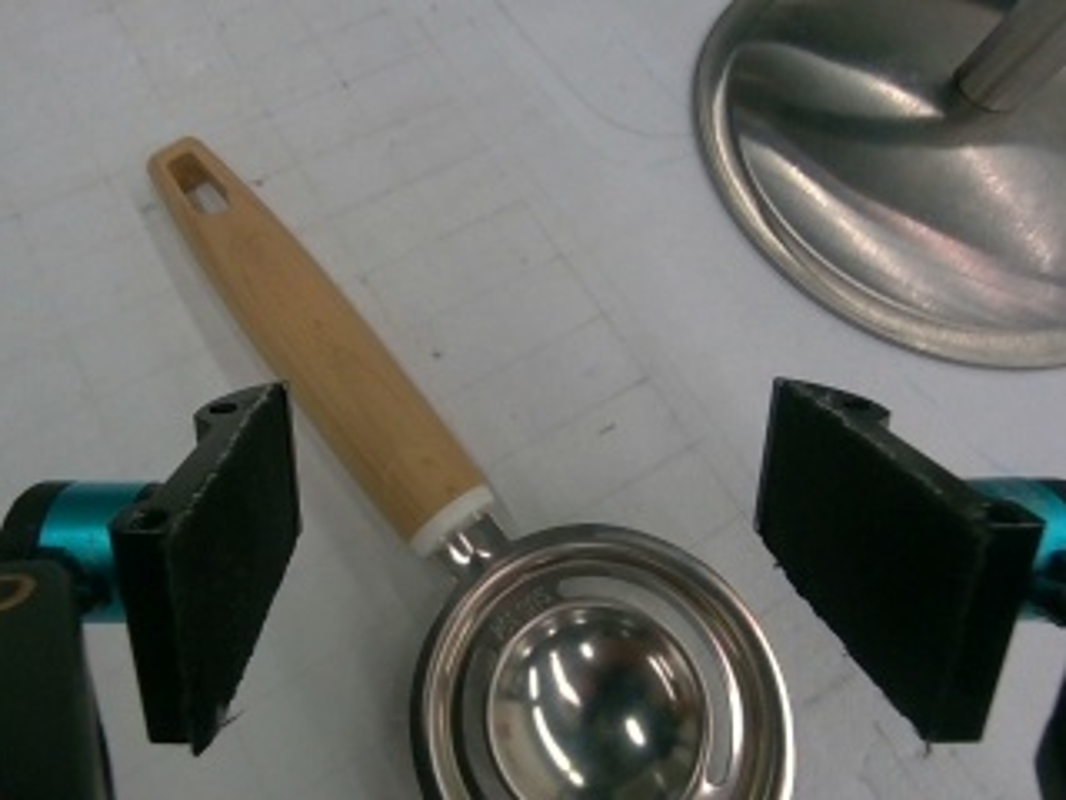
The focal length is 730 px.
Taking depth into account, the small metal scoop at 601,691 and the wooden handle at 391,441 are 6.5 cm apart.
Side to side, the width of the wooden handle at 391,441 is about 2.1 cm.
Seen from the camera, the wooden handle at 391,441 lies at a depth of 14.9 cm.
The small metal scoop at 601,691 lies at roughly 14.3 cm from the camera.
